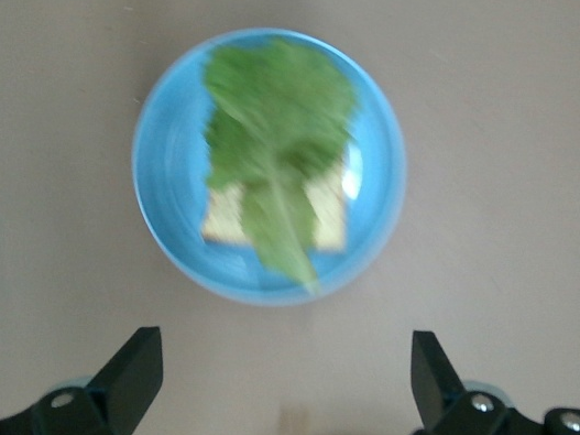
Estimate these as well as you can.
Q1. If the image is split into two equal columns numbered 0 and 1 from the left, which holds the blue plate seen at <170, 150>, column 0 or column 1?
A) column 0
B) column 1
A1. A

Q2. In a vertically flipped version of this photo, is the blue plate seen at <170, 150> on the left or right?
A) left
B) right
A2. A

